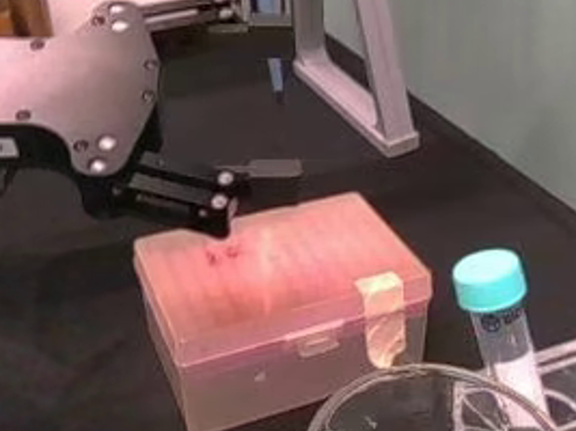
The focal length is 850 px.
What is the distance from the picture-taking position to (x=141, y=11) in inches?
12.83

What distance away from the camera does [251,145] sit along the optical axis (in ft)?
1.987

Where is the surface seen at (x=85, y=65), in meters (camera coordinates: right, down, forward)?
(-0.071, -0.054, 0.310)

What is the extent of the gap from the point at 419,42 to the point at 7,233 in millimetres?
983

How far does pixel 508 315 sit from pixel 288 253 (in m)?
0.150

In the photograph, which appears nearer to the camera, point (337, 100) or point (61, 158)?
point (61, 158)

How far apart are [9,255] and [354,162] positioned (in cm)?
22.5

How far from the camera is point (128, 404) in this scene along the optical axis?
394 millimetres

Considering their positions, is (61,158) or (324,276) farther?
(324,276)

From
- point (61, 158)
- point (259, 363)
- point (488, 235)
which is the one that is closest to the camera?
point (61, 158)

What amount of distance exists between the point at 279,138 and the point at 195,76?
0.138 m

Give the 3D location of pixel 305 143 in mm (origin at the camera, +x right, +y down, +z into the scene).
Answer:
(13, -52, 606)

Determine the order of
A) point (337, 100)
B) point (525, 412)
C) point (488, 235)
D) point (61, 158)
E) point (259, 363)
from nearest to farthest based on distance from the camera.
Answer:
1. point (525, 412)
2. point (61, 158)
3. point (259, 363)
4. point (488, 235)
5. point (337, 100)

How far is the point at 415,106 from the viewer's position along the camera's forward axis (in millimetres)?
651

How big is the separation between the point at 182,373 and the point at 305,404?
6.3cm

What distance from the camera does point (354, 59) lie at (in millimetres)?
735

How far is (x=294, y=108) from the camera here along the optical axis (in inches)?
25.73

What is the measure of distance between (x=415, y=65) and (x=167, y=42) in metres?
1.123

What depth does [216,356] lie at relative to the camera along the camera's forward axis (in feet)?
1.158

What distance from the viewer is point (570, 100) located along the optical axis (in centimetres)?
105.0

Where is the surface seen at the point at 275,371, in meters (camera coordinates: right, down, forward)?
(-0.005, 0.066, 0.367)

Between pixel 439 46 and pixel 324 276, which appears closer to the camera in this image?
pixel 324 276

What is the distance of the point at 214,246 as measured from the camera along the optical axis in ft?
1.311
